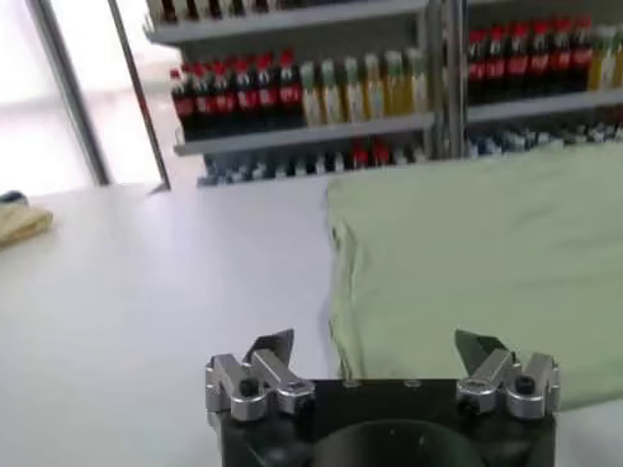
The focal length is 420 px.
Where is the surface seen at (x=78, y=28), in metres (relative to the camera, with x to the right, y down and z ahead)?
(-0.973, -0.858, 1.843)

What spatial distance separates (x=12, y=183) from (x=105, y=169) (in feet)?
1.50

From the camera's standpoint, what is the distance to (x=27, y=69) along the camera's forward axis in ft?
6.17

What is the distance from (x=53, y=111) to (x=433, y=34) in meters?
1.71

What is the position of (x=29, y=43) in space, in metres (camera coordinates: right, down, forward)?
(-1.158, -0.783, 1.837)

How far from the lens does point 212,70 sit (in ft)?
3.78

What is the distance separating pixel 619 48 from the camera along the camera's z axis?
1040 mm

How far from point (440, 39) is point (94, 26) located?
1.50 m

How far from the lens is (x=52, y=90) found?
1920mm

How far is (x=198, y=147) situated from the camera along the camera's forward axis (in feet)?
3.82

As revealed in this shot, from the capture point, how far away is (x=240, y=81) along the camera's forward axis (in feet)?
3.70

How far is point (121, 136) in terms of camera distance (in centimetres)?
205.2

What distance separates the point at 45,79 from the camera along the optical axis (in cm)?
189.7

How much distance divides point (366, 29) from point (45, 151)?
1651 mm

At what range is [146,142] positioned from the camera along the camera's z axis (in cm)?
206.0

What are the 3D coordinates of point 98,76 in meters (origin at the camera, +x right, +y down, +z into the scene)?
(-0.936, -0.691, 1.933)
